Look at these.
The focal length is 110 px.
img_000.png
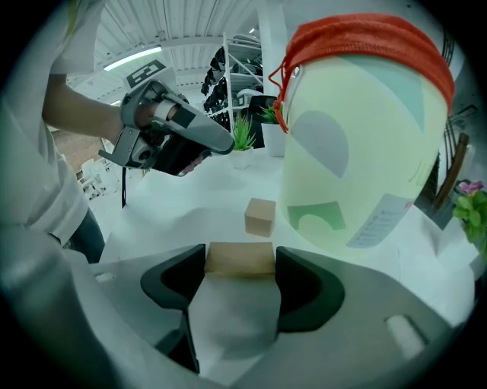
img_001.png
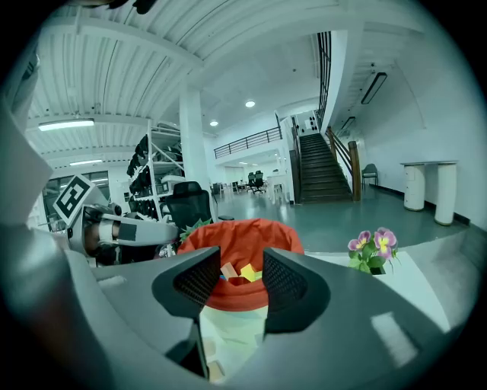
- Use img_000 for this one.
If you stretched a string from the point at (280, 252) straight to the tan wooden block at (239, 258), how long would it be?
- 35 millimeters
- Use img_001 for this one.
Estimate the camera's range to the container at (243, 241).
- 247 millimeters
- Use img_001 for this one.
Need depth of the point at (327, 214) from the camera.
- 1816 millimeters
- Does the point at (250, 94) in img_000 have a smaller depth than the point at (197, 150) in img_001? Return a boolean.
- true
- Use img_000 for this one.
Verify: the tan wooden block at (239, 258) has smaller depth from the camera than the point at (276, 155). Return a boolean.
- true
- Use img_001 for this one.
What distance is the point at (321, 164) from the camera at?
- 2987 millimeters
